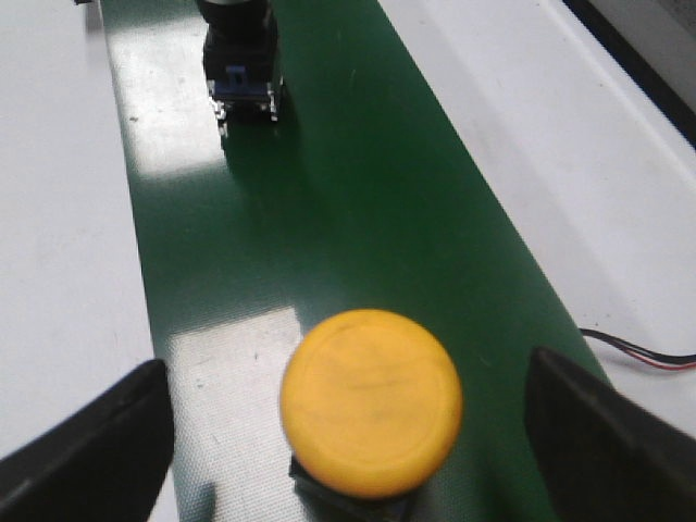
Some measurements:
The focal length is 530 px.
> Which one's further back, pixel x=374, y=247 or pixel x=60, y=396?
Pixel x=60, y=396
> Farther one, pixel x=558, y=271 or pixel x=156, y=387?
Pixel x=558, y=271
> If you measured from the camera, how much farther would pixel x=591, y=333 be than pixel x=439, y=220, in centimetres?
Approx. 3.6cm
